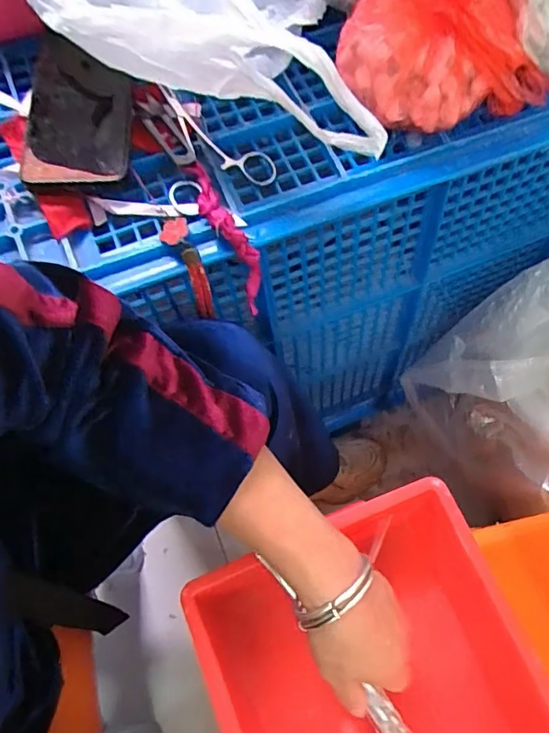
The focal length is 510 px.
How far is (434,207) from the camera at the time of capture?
1.590ft

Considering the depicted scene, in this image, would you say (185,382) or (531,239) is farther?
(531,239)

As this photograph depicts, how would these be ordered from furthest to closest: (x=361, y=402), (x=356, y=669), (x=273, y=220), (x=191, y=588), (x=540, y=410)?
(x=361, y=402) > (x=540, y=410) > (x=273, y=220) > (x=191, y=588) > (x=356, y=669)

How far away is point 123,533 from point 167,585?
1.355 ft

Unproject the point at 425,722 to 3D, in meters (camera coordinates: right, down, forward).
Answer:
(0.152, 0.360, 0.442)

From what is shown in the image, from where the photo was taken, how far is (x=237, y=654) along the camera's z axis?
17.44 inches

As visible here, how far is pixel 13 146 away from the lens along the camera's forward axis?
1.590 ft

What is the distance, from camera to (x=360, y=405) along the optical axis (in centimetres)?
85.1

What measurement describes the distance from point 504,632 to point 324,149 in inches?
18.44

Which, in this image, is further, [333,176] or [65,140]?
[65,140]

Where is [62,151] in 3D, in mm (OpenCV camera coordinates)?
(-215, -214, 613)

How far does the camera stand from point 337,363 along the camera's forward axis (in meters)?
0.687

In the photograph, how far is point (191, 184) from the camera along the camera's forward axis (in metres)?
0.451

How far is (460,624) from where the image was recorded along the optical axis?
17.77 inches

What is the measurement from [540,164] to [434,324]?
0.240m

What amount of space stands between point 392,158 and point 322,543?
12.57 inches

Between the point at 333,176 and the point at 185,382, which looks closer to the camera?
the point at 185,382

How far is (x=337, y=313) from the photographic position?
576 mm

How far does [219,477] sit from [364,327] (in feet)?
1.153

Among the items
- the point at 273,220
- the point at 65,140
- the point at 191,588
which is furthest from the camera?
the point at 65,140

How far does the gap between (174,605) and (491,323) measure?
630 millimetres

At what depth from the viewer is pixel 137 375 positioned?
328 mm

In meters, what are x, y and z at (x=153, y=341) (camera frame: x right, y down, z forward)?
(-0.076, -0.011, 0.352)
